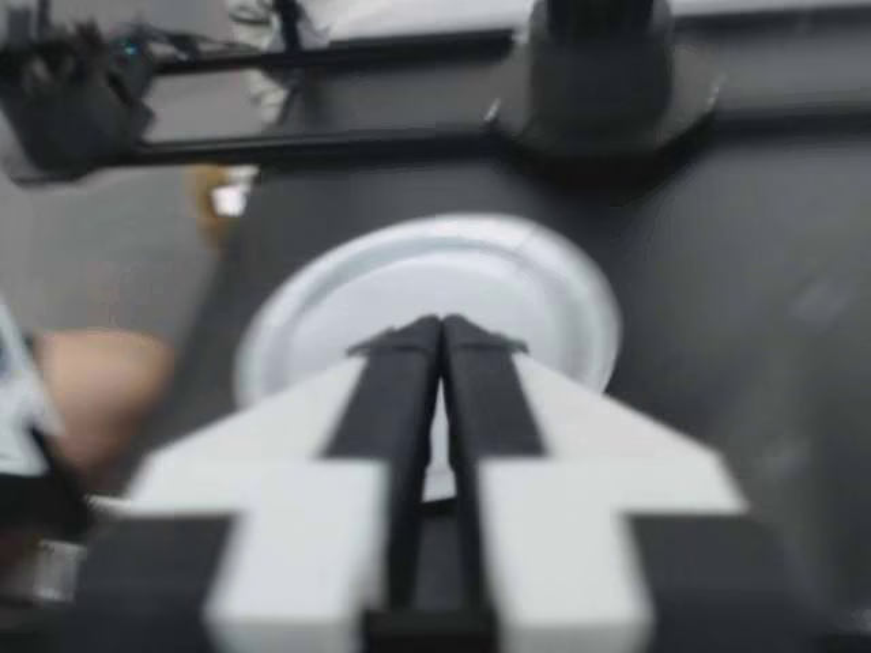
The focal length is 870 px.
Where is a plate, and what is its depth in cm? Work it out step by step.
Location: (500, 271)
Opposite edges: (255, 314), (613, 297)
Span in pixels = √((613 − 255)² + (314 − 297)²) = 358 px
True span ≈ 27.2 cm
Depth = focal length × true span ÷ span in pixels = 870 × 27.2 ÷ 358 = 66.1 cm
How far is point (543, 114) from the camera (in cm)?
76.3
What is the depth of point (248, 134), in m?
0.817
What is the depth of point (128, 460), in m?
0.585
